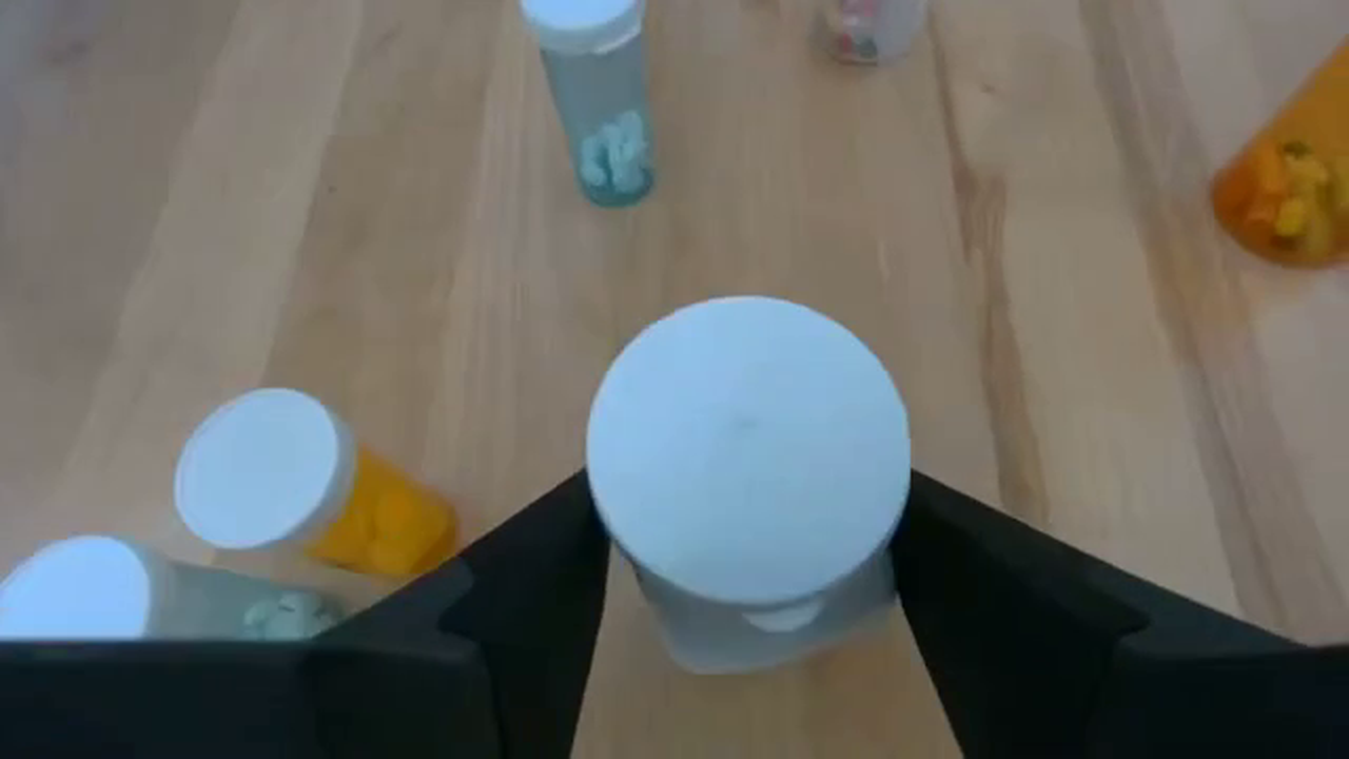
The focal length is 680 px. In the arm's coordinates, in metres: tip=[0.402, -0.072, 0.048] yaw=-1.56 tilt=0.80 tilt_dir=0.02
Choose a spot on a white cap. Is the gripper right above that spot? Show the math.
White cap: pixel (749, 452)
Spot straight below the gripper: (742, 506)
Offset right in the picture ≈ -0.002 m
Offset up in the picture ≈ -0.003 m
Picture right, in the arm's axes = (cos(yaw), sin(yaw)) = (cos(-1.56), sin(-1.56)) = (0.011, -1.000)
Picture up, in the arm's axes = (-sin(yaw), cos(yaw)) = (1.000, 0.011)
Move = offset right × picture right + offset up × picture up = -0.002 × (0.011, -1.000) + (-0.003) × (1.000, 0.011) = (-0.003, 0.002) m
Goal = tip + move = (0.402, -0.072) + (-0.003, 0.002) = (0.399, -0.070) m
Length of the move = √((-0.003)² + 0.002²) = 0.004 m
Lined up (within 0.02 m)? 0.004 < 0.02, so yes
